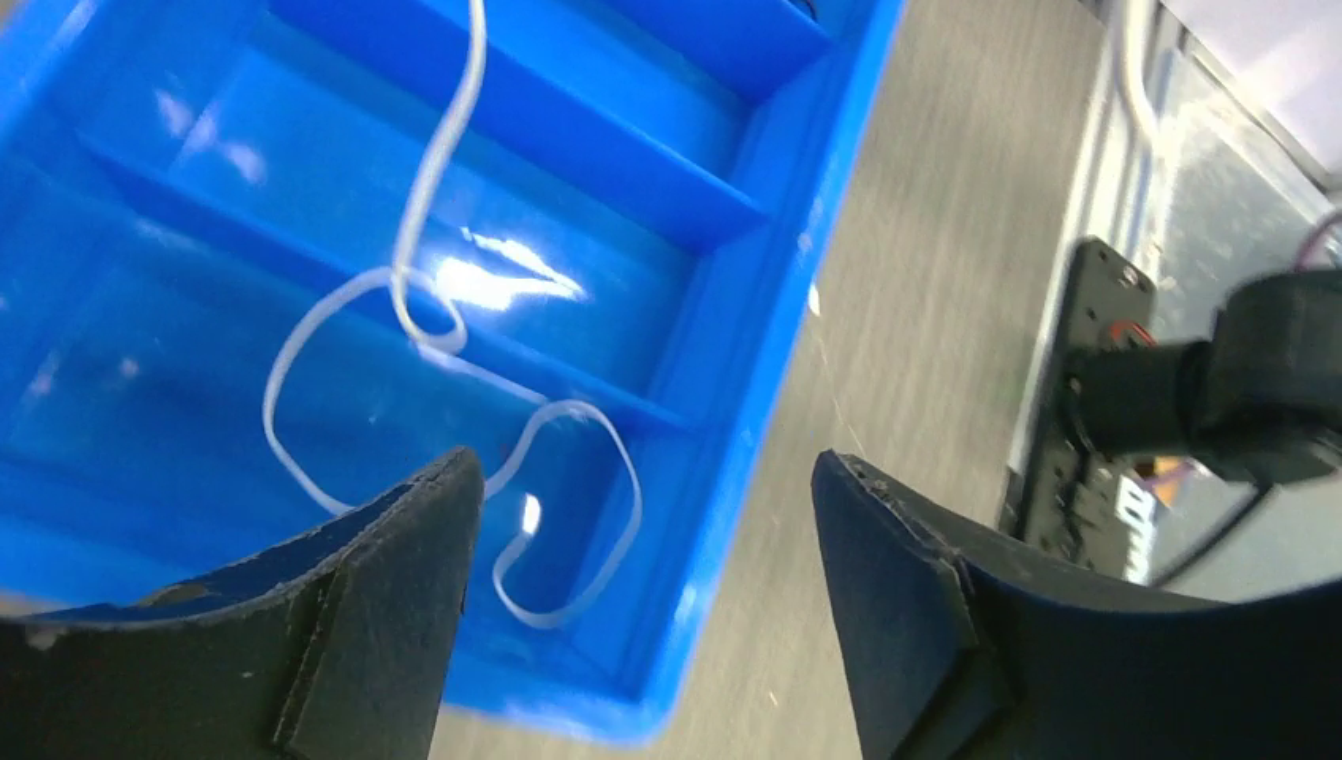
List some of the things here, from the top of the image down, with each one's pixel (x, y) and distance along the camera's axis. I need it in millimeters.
- white cable: [1132, 45], 458 mm
- blue plastic divided tray: [633, 214], 274 mm

